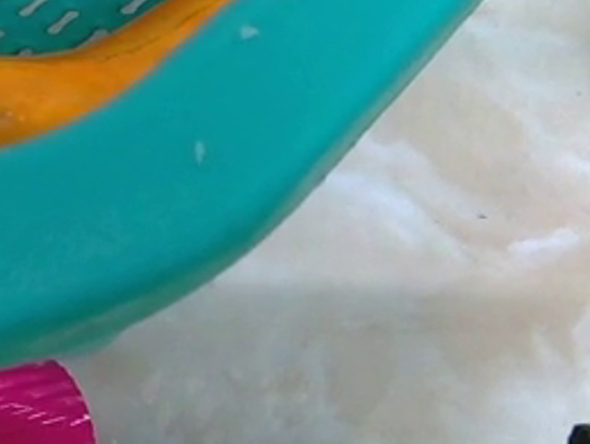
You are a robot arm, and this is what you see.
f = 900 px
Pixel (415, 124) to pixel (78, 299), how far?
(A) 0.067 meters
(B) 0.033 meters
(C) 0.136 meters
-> (C)
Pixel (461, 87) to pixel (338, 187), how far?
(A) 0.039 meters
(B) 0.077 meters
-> (A)
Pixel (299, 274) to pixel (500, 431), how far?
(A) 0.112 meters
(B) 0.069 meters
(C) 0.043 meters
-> (C)
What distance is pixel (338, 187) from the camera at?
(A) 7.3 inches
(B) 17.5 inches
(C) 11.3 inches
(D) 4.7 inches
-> (A)
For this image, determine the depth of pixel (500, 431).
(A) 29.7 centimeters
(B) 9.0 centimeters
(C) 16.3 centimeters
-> (C)
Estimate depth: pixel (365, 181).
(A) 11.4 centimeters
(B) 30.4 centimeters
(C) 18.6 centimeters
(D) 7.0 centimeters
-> (C)
